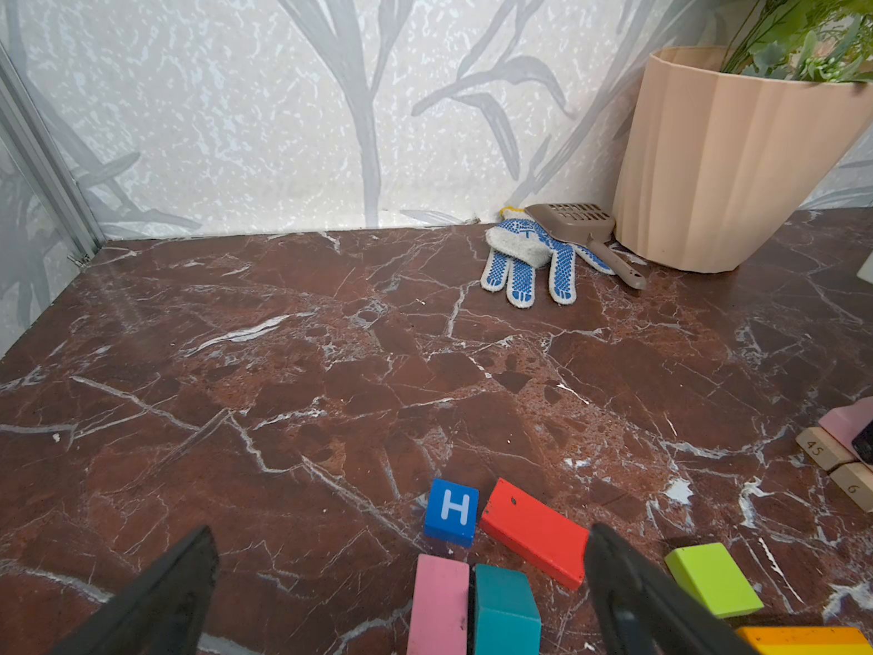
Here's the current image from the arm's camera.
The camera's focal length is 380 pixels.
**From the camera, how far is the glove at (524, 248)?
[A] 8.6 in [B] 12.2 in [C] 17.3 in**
C

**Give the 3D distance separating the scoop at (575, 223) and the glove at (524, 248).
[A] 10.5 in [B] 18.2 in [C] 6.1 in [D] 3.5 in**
D

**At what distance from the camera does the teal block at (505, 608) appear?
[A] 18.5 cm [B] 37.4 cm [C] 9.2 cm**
A

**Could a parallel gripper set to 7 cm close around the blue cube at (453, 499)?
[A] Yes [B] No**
A

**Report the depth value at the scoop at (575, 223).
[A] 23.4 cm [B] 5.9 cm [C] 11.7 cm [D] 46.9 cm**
D

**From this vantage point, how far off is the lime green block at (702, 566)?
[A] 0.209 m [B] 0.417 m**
A

